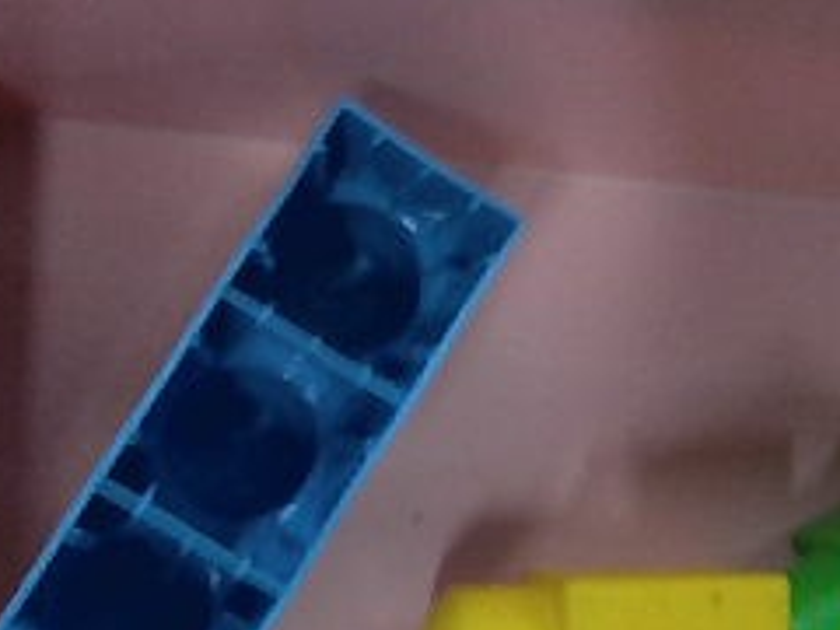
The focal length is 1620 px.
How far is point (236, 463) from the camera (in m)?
0.264
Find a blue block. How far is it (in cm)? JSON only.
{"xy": [330, 323], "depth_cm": 26.6}
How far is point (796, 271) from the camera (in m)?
0.323
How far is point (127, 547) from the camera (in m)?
0.260
